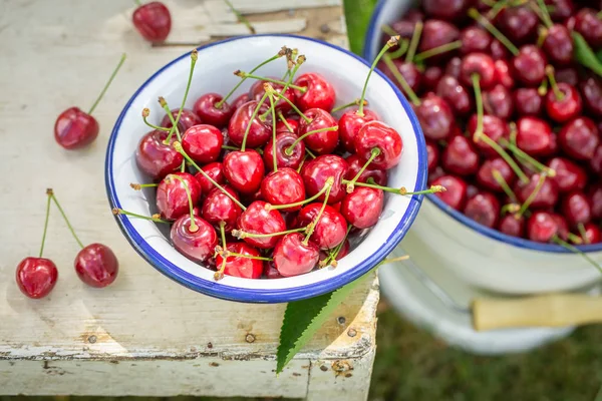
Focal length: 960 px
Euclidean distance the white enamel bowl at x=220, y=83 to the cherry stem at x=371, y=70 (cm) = 10
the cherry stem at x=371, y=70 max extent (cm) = 5
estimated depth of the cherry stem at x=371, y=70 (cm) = 53
